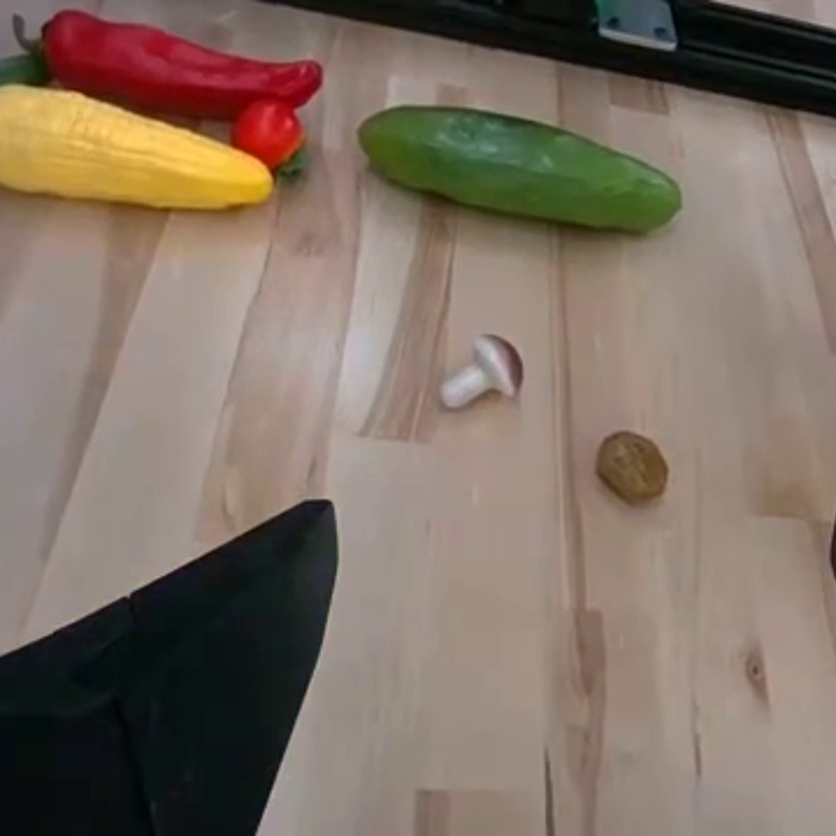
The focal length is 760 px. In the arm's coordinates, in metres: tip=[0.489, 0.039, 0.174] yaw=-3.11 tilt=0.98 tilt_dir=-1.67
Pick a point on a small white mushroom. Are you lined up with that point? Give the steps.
Small white mushroom: pixel (493, 375)
Spot straight below the gripper: (461, 765)
Offset right in the image ≈ 0.002 m
Offset up in the image ≈ 0.149 m
Image right, in the arm's axes = (cos(yaw), sin(yaw)) = (cos(-3.11), sin(-3.11)) = (-1.000, -0.032)
Image up, in the arm's axes = (-sin(yaw), cos(yaw)) = (0.032, -1.000)
Move = offset right · image right + offset up · image up = 0.002 · (-1.000, -0.032) + 0.149 · (0.032, -1.000) = (0.003, -0.149) m
New position = tip + move = (0.489, 0.039) + (0.003, -0.149) = (0.492, -0.110) m
Distance to move = √(0.003² + (-0.149)²) = 0.149 m
Lined up (within 0.02 m)? 0.149 ≥ 0.02, so no
